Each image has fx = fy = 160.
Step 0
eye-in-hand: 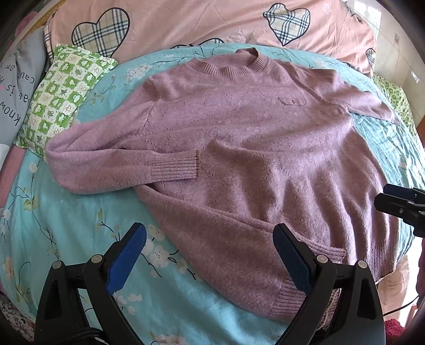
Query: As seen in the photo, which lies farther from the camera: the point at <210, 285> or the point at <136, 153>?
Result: the point at <136, 153>
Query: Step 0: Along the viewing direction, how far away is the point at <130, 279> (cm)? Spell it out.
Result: seventeen centimetres
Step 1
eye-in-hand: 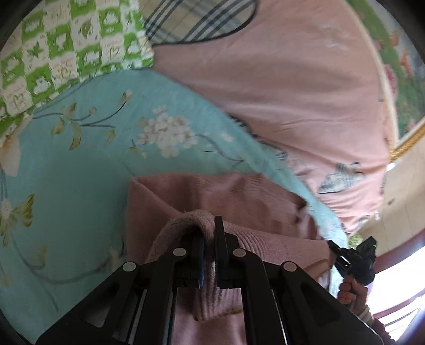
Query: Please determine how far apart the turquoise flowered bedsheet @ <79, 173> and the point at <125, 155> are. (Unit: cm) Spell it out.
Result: five centimetres
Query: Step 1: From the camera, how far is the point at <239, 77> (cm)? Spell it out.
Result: twenty-three centimetres
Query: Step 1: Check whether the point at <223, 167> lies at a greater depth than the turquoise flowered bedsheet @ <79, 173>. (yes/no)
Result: yes
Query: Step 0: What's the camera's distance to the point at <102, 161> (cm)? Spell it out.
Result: twenty-two centimetres
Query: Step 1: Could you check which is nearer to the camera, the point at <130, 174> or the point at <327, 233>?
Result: the point at <130, 174>
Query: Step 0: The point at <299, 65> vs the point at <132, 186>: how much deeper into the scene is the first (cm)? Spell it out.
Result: thirteen centimetres
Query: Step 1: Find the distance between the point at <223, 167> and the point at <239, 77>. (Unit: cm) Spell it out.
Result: fifteen centimetres
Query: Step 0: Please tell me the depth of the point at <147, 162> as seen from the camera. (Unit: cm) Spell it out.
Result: twenty-two centimetres
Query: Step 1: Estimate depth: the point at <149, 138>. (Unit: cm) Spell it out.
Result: eighteen centimetres
